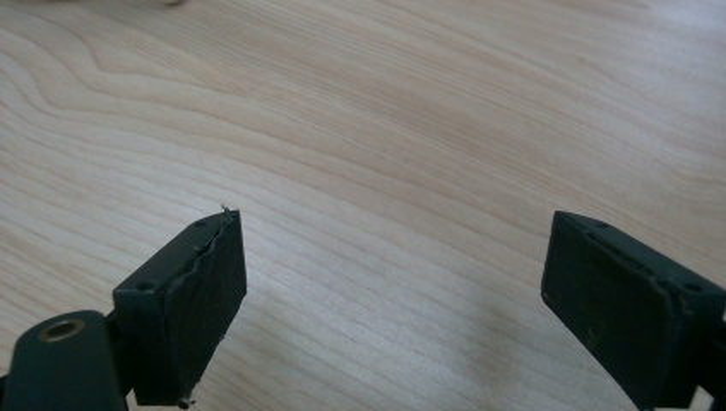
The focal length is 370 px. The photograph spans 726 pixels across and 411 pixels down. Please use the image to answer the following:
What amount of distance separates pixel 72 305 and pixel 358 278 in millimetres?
89

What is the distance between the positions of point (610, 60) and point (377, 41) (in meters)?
0.110

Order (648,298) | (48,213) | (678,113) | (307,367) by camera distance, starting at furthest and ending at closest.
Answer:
(678,113), (48,213), (307,367), (648,298)

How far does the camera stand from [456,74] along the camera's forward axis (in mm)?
167

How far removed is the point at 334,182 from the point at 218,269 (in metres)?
0.066

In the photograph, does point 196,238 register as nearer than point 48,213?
Yes

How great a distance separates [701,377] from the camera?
60 millimetres

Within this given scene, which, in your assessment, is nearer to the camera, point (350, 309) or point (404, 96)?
point (350, 309)

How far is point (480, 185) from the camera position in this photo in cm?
13.9

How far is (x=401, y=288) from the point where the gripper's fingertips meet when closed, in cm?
2.2

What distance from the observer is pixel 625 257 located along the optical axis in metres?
0.070

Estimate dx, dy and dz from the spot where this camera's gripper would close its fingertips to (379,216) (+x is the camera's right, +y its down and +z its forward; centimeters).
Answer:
(-0.3, -0.2, 2.0)

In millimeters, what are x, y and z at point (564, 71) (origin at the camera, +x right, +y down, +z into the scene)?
(93, -61, 170)

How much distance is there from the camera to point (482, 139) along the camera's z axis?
14.9cm

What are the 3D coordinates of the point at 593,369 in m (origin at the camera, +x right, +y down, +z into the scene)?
(0.069, 0.049, 0.110)

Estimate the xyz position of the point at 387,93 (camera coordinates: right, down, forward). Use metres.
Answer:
(0.011, -0.048, 0.160)

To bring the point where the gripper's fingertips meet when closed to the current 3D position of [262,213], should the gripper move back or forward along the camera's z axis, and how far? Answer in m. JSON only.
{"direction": "forward", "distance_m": 0.019}

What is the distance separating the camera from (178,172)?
0.455 feet

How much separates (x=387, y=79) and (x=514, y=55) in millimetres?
63

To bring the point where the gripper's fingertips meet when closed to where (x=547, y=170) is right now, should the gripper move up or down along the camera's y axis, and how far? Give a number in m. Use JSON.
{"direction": "up", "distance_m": 0.020}

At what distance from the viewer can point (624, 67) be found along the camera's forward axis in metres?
0.172

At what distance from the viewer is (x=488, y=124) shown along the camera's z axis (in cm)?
15.3

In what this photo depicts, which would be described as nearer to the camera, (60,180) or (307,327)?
(307,327)

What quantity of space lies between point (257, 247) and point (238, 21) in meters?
0.120

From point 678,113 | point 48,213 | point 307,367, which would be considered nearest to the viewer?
point 307,367

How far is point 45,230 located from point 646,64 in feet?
0.844

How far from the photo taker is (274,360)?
0.356 feet
